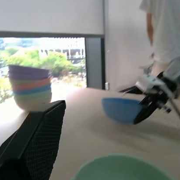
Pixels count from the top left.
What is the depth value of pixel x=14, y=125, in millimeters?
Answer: Somewhere near 521 millimeters.
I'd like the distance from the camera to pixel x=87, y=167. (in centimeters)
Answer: Maybe 26.3 centimeters.
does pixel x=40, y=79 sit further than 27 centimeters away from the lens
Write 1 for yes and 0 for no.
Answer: 1
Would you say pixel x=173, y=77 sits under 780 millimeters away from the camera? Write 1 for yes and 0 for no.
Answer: 1
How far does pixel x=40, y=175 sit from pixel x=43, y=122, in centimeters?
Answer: ~2.0 centimeters
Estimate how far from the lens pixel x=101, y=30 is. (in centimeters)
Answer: It's 132.0 centimeters away.
